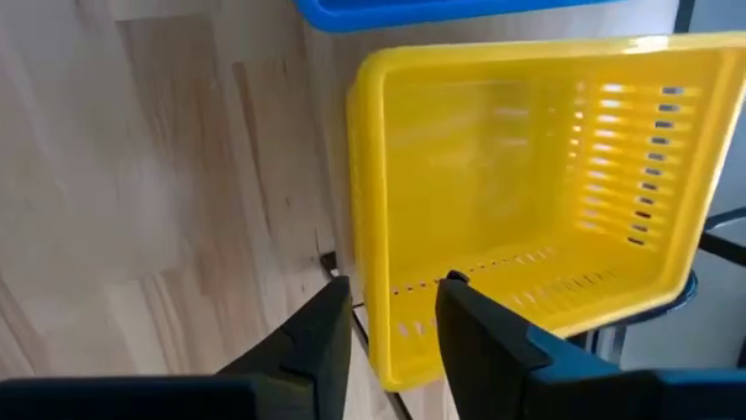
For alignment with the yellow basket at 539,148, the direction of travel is right.
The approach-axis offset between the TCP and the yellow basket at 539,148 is 136 mm.
